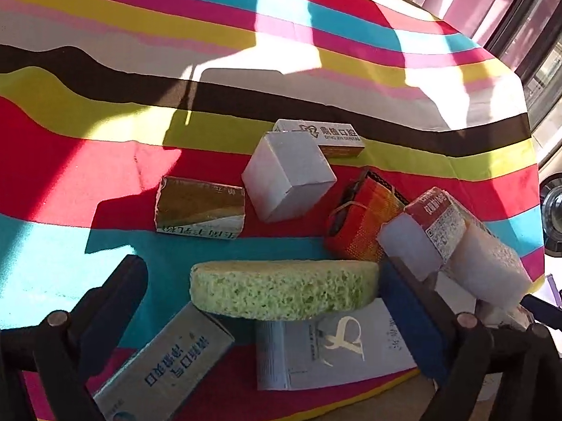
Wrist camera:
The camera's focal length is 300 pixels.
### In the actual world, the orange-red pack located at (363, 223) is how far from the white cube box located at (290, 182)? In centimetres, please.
Looks like 4.9cm.

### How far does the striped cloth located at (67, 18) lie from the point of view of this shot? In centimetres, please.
The striped cloth located at (67, 18) sits about 22.0cm away.

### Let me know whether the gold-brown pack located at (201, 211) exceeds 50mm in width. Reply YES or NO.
NO

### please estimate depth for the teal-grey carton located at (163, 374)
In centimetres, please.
Maybe 8.3cm.

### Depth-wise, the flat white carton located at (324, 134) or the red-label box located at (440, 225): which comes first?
The red-label box, it seems.

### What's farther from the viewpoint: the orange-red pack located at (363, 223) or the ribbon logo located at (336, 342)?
Looks like the orange-red pack.

